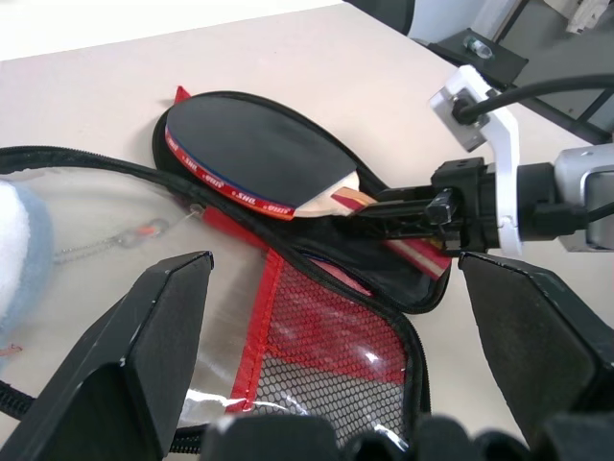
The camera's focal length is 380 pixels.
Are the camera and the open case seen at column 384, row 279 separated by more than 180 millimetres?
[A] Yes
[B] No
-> [A]
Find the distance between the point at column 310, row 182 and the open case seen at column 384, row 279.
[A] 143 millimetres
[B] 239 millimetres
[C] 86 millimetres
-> [C]
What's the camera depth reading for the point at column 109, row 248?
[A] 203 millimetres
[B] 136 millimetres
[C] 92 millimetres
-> [A]
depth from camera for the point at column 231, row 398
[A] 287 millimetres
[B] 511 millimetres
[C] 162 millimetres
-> [C]
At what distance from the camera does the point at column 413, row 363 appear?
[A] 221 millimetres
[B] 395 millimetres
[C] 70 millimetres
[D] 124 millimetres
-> [A]
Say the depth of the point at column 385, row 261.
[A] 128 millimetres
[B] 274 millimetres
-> [B]
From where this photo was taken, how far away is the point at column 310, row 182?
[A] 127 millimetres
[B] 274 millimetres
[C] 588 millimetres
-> [B]
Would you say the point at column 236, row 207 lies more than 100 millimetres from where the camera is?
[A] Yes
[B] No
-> [A]
